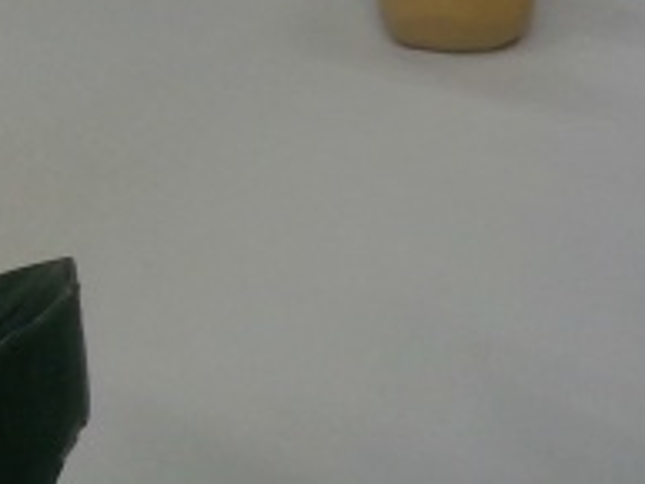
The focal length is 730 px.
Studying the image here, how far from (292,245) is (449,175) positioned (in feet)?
0.203

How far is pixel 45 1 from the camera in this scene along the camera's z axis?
0.373m

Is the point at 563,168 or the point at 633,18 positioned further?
the point at 633,18

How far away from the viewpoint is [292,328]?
20.0 centimetres

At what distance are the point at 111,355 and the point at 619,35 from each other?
25.3 centimetres

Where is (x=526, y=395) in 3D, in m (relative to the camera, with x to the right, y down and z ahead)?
(0.051, 0.038, 0.178)

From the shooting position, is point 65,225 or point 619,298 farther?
point 65,225

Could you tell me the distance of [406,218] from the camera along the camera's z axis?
23.2 centimetres

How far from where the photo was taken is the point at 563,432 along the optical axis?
17.0cm

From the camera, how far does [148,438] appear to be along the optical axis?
17.7cm

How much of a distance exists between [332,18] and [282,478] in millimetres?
237

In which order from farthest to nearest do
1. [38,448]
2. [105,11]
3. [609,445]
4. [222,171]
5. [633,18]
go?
[105,11], [633,18], [222,171], [609,445], [38,448]

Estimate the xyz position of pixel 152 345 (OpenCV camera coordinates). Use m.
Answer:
(-0.046, 0.028, 0.199)

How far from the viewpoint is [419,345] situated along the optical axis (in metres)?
0.193

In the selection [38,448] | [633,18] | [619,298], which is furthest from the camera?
[633,18]

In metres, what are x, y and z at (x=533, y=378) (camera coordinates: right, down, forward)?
(0.054, 0.035, 0.182)

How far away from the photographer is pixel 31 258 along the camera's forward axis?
0.228 meters

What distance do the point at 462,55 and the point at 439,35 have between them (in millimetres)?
14

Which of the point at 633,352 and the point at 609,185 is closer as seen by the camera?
the point at 633,352

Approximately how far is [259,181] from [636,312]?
0.417ft

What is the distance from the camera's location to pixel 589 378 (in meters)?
0.181

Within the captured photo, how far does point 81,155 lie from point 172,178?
3.9 centimetres

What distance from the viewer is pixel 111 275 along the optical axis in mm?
220
